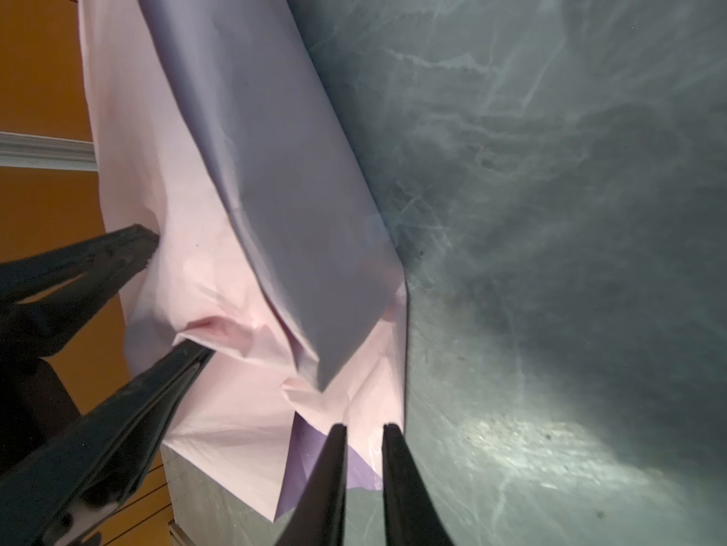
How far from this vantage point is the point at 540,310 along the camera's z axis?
10.0cm

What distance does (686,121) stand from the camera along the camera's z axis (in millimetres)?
72

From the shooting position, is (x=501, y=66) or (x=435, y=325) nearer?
(x=501, y=66)

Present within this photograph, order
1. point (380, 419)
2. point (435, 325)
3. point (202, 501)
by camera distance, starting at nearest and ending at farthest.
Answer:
point (435, 325) → point (380, 419) → point (202, 501)

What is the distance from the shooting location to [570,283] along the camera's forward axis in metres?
0.09

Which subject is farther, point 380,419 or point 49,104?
point 49,104

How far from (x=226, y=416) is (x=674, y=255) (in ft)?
0.62

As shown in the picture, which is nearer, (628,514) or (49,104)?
(628,514)

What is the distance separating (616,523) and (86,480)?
15.5 cm

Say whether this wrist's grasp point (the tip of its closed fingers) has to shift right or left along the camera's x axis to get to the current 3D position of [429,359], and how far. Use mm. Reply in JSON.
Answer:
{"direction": "right", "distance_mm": 30}

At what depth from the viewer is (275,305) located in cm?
8.4

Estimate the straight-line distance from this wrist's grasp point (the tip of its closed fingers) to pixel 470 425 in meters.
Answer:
0.05

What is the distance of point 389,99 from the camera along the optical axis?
128mm

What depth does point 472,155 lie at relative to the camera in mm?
108

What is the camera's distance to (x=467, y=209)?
11.2 centimetres

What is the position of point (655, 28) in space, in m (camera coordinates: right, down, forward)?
(0.071, -0.056, 0.073)

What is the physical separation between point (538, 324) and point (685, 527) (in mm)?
59

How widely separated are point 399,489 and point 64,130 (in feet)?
2.77

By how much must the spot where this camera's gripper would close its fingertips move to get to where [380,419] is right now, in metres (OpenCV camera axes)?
(0.010, 0.020, 0.058)

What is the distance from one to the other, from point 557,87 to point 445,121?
0.04 metres

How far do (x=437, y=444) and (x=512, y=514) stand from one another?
3.4 centimetres

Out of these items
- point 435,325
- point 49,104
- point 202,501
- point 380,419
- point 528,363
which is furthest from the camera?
point 49,104

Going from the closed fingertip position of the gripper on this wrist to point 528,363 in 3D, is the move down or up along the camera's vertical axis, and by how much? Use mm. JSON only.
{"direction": "up", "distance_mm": 19}

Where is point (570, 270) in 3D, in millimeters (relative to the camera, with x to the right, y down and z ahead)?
(63, -1, 93)

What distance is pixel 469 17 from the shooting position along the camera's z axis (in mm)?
101

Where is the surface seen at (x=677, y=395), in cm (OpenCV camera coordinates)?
(8.2, 3.0, 8.1)

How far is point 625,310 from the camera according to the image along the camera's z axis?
0.09 metres
